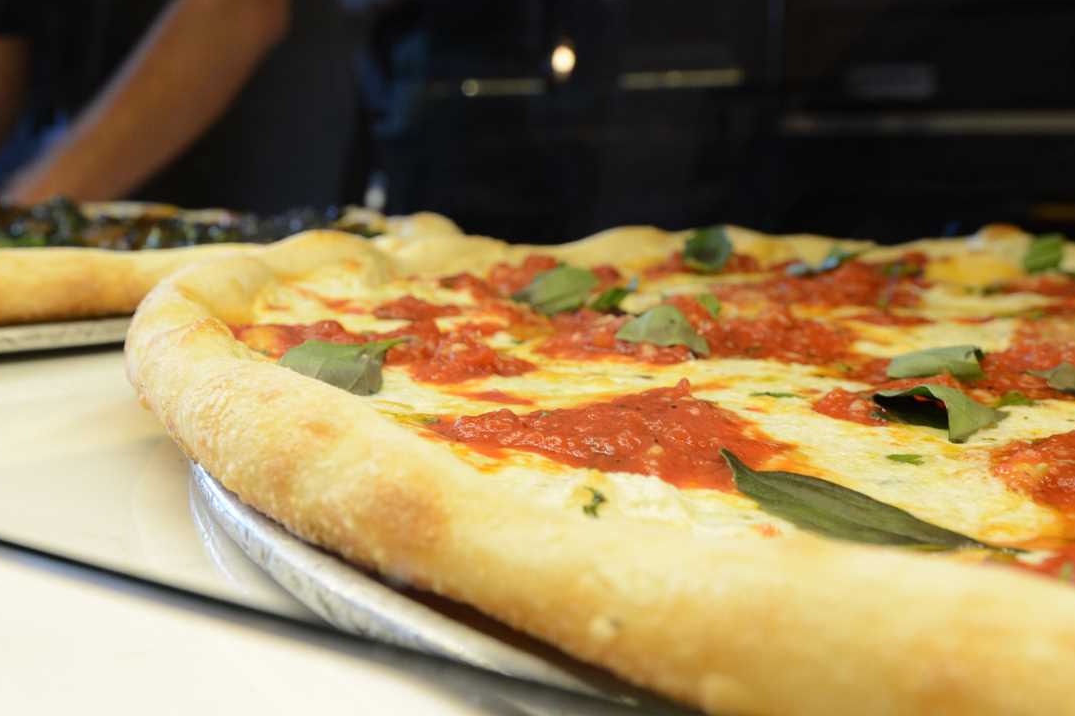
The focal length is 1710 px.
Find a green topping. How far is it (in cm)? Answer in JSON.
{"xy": [839, 510], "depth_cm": 38.1}
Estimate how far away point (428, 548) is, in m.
0.356
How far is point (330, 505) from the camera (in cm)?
37.6
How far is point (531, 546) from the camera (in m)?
0.347
